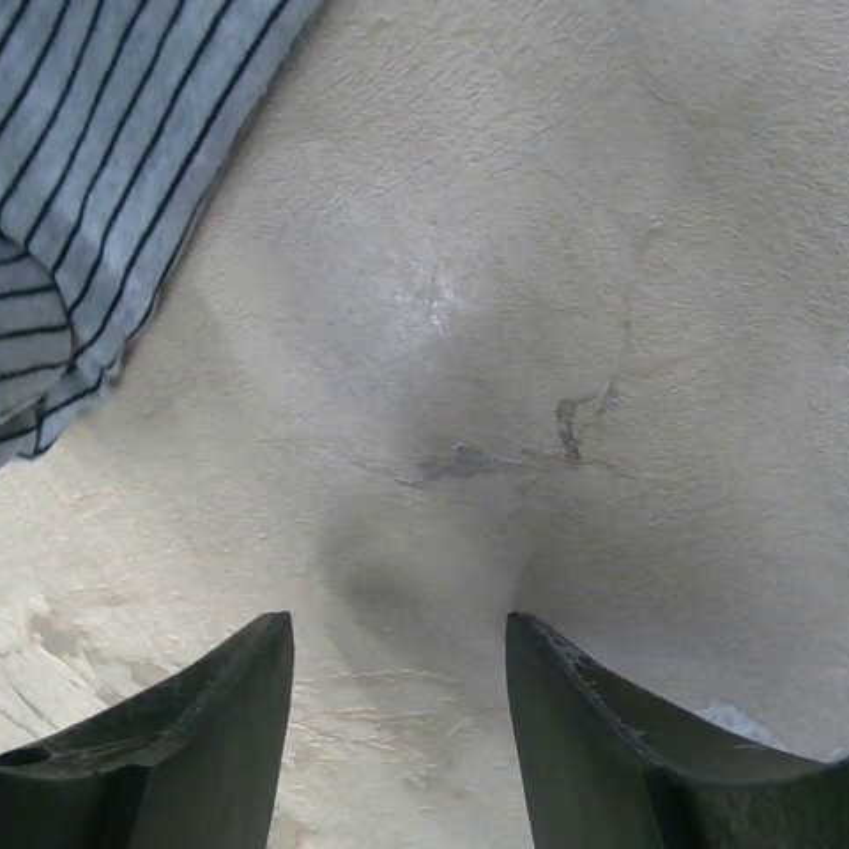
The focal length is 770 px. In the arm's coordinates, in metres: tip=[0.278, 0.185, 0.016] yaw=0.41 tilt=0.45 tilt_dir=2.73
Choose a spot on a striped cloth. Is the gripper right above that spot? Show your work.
Striped cloth: pixel (43, 115)
Spot straight below the gripper: (416, 586)
Gap right in the picture ≈ -0.063 m
Gap up in the picture ≈ 0.090 m
Picture right, in the arm's axes = (cos(yaw), sin(yaw)) = (cos(0.41), sin(0.41)) = (0.917, 0.399)
Picture up, in the arm's axes = (-sin(yaw), cos(yaw)) = (-0.399, 0.917)
Move = gap right · picture right + gap up · picture up = -0.063 · (0.917, 0.399) + 0.090 · (-0.399, 0.917) = (-0.094, 0.057) m
Target = tip + move = (0.278, 0.185) + (-0.094, 0.057) = (0.184, 0.242) m
Length of the move = √((-0.094)² + 0.057²) = 0.110 m
Lined up (within 0.02 m)? 0.110 ≥ 0.02, so no
